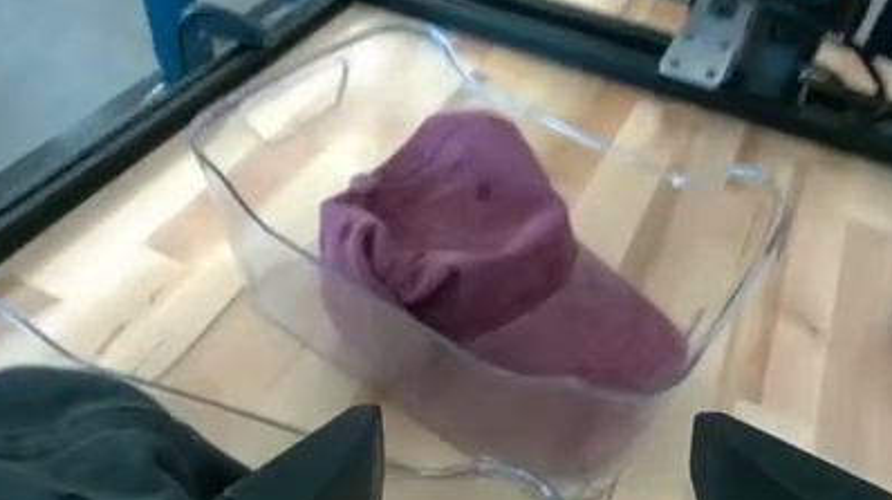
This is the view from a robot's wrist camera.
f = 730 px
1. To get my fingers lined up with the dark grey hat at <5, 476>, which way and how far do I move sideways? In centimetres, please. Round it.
Left: 15 cm.
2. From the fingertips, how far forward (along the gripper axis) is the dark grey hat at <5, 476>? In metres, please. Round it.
0.09 m.
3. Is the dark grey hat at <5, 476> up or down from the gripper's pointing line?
Down.
